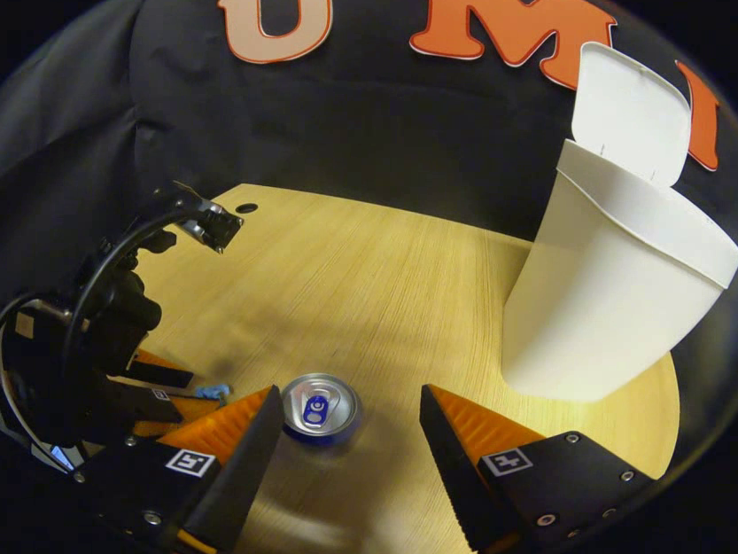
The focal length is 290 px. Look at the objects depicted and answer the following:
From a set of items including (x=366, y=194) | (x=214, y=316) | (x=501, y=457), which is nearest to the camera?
(x=501, y=457)

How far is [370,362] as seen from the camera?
342 millimetres

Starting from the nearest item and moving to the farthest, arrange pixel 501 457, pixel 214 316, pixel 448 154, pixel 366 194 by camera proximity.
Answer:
pixel 501 457 → pixel 214 316 → pixel 448 154 → pixel 366 194

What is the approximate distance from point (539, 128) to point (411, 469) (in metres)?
0.575

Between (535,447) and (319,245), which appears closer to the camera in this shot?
(535,447)

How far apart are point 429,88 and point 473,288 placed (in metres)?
0.394

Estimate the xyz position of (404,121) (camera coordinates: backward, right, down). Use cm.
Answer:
(-43.8, 6.9, -31.4)

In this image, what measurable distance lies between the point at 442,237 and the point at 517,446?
0.508 meters

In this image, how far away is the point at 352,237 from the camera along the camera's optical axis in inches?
21.18

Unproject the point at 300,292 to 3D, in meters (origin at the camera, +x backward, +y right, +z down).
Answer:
(-0.432, -0.106, 0.028)

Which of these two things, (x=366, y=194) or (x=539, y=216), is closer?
(x=539, y=216)

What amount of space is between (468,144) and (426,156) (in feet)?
0.282

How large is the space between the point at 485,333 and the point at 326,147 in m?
0.494

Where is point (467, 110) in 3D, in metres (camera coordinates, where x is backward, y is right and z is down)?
(-0.381, 0.172, -0.315)

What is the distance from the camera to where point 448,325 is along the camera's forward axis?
0.397 m

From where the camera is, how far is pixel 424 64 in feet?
1.087

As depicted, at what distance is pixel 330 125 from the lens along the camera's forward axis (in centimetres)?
48.2

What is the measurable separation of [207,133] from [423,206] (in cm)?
54.9

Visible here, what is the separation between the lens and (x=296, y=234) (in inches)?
21.18

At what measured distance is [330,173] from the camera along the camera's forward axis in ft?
1.910

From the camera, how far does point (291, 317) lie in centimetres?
39.3

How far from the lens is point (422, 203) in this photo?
0.579 metres

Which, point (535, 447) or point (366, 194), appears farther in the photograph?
point (366, 194)
